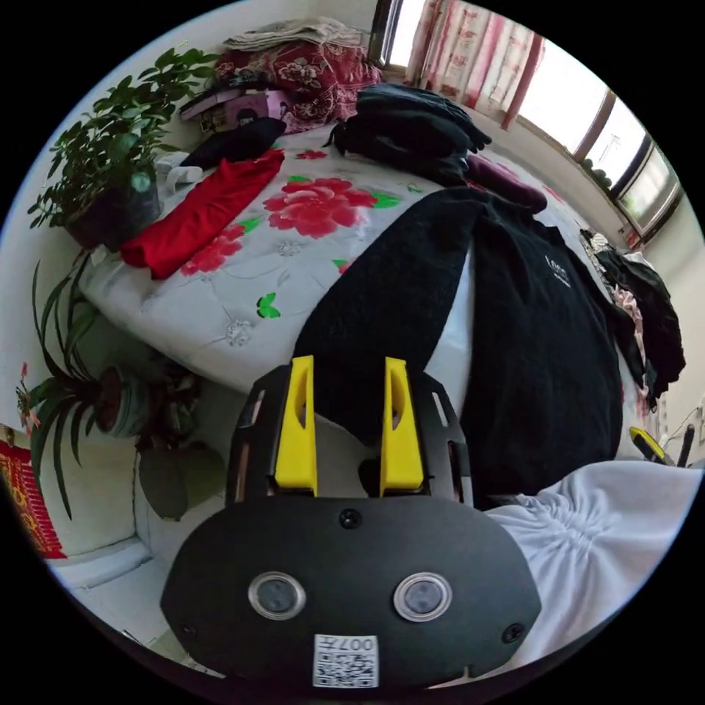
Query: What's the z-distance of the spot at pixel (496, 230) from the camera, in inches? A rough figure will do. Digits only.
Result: 12
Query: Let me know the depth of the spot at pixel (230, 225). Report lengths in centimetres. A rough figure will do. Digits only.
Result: 30
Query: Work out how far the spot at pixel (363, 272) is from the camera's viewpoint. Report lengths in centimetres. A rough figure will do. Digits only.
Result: 27
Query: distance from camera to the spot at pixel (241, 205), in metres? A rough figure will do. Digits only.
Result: 0.31
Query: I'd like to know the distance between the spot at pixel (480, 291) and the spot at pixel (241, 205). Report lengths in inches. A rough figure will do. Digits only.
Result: 19
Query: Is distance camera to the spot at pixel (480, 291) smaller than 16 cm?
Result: No.
